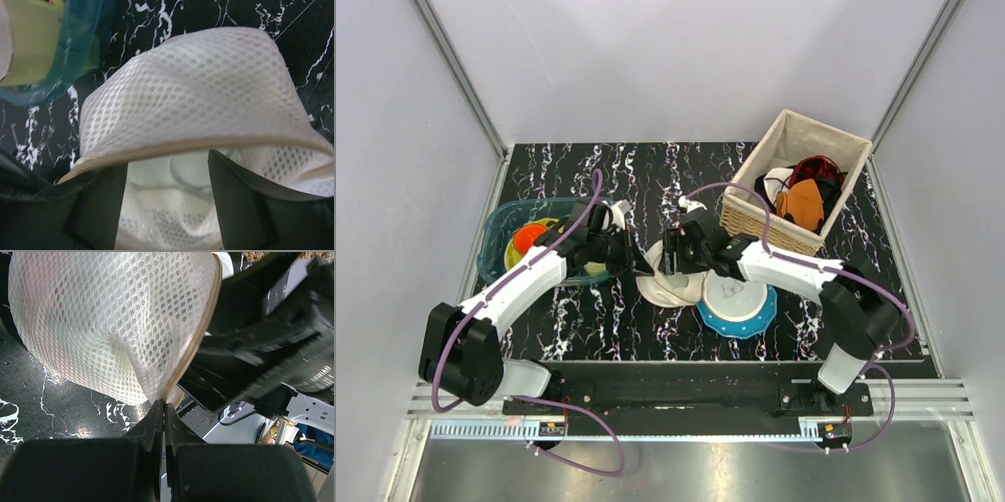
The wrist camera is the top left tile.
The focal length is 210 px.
Q1. Am I, at my fingertips, closer than 2 cm to the bra located at 180,169? Write 1 for yes and 0 for no.
A1. 0

Q2. Compute the lateral displacement of the teal tub located at 78,57 from the center of the fingertips. Use centimeters.
A2. Left 8.0 cm.

Q3. How far ahead of the fingertips is the teal tub located at 78,57, measured along the gripper's pointing direction? Use centimeters.
A3. Approximately 8.4 cm.

